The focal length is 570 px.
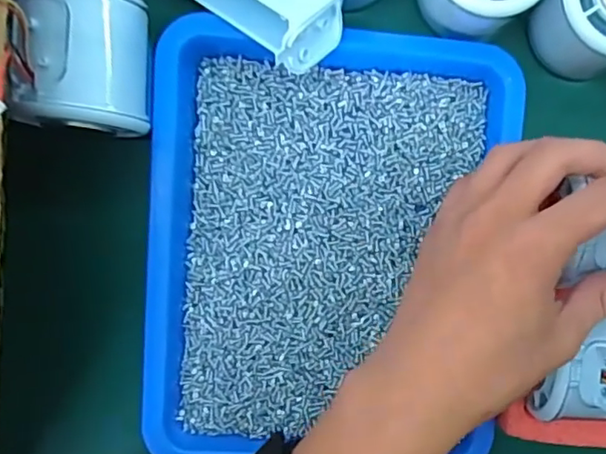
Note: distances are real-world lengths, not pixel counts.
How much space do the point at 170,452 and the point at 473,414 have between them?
16.0 centimetres

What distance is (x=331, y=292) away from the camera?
0.955ft

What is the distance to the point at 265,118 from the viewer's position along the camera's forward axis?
294mm

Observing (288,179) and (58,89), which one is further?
(288,179)

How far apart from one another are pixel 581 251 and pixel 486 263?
0.059 m

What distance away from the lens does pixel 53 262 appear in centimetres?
31.0

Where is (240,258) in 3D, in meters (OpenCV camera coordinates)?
(-0.030, 0.017, 0.295)

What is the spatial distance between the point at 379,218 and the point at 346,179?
0.026m

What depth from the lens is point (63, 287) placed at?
31.6 centimetres

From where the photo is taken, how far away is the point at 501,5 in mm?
237

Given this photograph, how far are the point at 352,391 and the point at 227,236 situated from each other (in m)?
0.107

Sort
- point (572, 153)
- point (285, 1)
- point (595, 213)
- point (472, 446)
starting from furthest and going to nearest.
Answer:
point (472, 446) > point (285, 1) > point (572, 153) > point (595, 213)

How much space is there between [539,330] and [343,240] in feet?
0.396

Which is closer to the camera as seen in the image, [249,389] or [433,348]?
[433,348]

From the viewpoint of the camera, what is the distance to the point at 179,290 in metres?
0.293

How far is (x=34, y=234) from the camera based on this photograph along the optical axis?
0.988 feet

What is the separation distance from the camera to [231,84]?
0.293 meters

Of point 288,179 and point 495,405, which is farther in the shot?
point 288,179

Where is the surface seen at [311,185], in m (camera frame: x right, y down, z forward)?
(0.006, -0.020, 0.294)

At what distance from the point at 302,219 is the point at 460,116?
0.316ft

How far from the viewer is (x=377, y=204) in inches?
11.53

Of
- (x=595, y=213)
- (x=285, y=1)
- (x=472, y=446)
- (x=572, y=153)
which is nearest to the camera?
(x=595, y=213)

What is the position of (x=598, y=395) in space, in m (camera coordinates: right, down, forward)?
(0.128, 0.073, 0.225)
